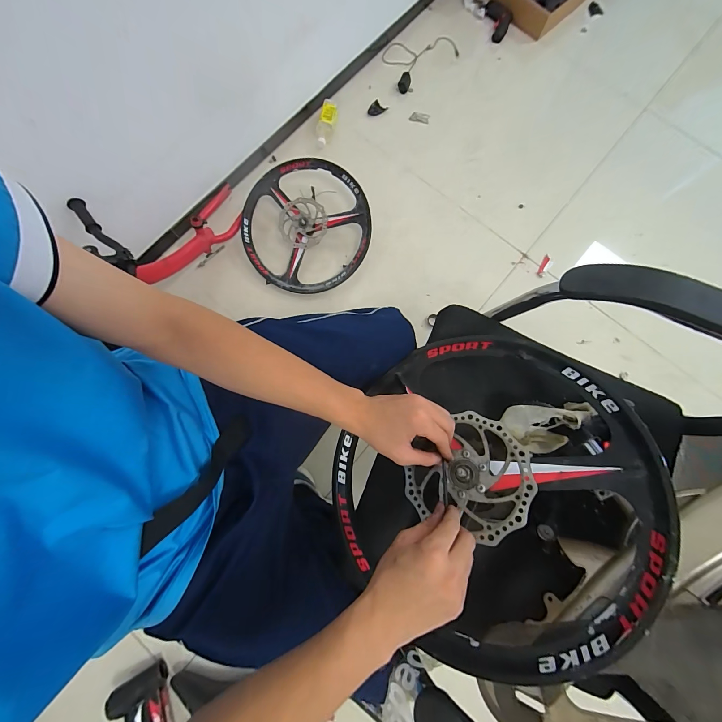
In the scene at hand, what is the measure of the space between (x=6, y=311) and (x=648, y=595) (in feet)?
1.926

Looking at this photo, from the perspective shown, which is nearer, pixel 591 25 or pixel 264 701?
pixel 264 701

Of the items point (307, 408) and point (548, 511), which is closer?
point (307, 408)

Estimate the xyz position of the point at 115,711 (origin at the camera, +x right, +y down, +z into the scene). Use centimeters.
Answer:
(-57.5, 82.3, 73.8)

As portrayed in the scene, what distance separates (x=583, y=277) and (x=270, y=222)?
3.149ft

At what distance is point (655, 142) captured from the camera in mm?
1576

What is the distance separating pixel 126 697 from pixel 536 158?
2010 millimetres

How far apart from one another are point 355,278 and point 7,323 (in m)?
0.884

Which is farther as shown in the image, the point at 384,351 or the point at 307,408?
the point at 384,351

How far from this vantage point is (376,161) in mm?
1130

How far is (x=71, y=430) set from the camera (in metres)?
0.242

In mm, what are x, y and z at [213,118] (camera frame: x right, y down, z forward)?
(-401, -660, 857)

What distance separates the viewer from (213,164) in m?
0.966

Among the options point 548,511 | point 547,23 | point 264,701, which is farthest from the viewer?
point 547,23

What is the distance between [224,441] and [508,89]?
1592 mm

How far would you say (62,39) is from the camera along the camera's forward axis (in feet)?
1.798

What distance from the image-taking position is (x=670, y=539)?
320 millimetres

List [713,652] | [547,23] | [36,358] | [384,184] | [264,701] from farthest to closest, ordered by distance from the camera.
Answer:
[547,23] > [384,184] > [713,652] > [264,701] > [36,358]

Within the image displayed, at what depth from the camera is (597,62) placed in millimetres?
1235

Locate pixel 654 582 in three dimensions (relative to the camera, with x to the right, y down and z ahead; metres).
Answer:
(0.297, 0.224, 0.319)

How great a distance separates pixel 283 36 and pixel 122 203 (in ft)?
2.408

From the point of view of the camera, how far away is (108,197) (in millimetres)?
817

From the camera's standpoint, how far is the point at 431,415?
362 millimetres
